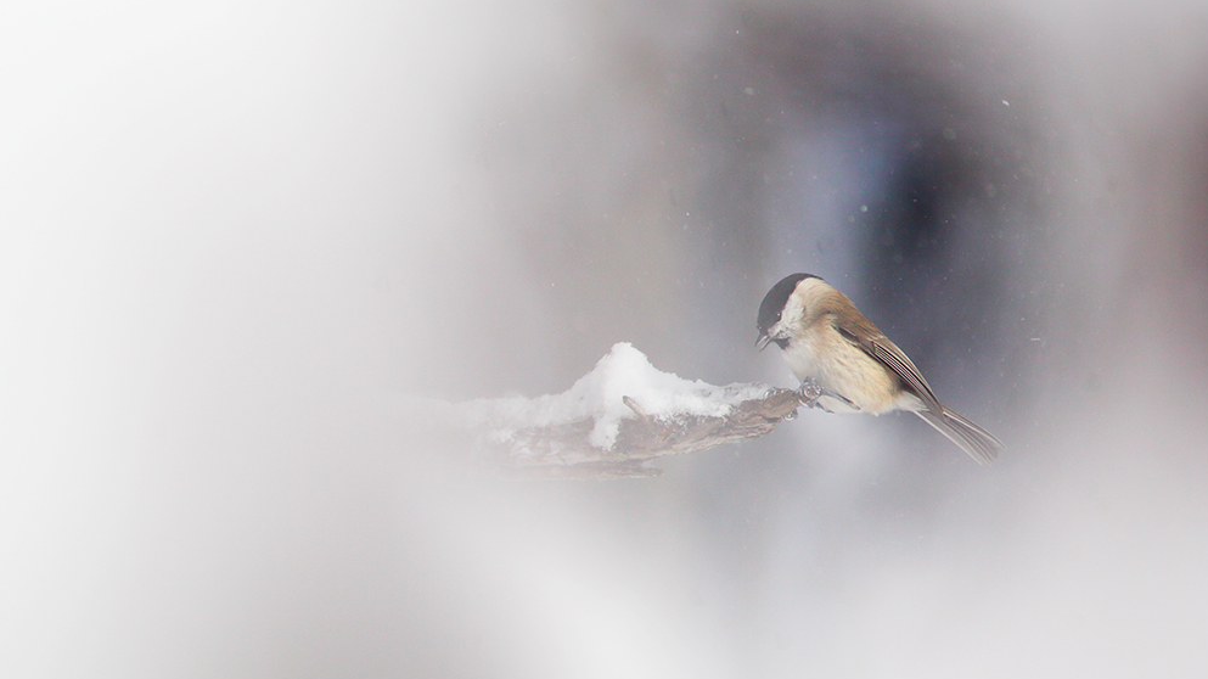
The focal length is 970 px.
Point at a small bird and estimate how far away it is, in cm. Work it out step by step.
Position in the image: (855, 362)
Edges: (765, 298), (996, 458)
Size in the image = √((996 - 765)² + (458 - 298)²) = 281 px
True size ≈ 12.0 cm
Depth = focal length · true size / size in the image = 970 · 12.0 / 281 = 41.4 cm
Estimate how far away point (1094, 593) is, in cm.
45.4
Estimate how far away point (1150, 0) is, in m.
0.46
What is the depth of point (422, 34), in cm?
37.8
